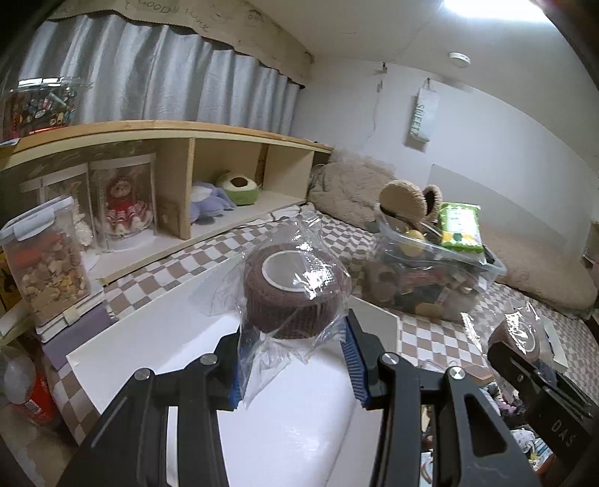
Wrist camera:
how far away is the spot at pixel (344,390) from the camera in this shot 301 millimetres
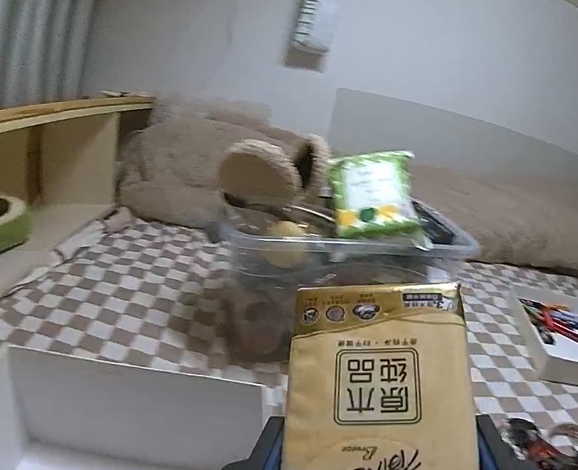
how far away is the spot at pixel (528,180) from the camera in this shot 1295 millimetres
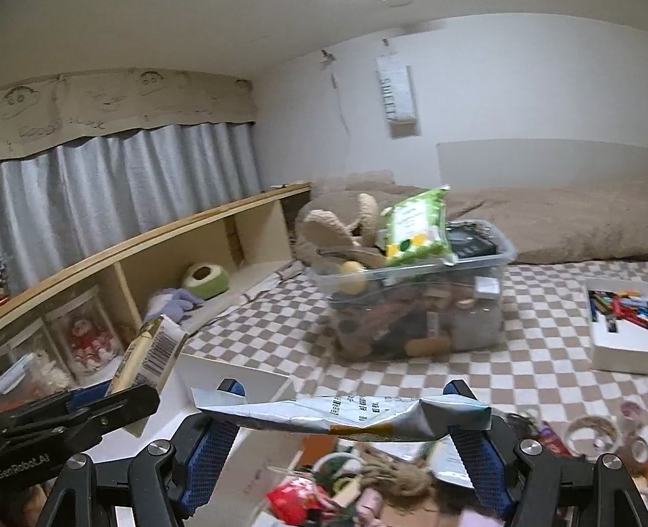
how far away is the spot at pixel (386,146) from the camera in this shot 1269 millimetres
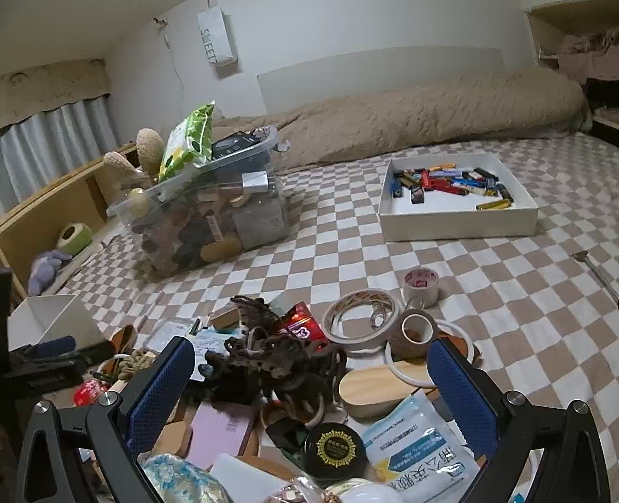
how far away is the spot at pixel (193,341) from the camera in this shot 293 millimetres
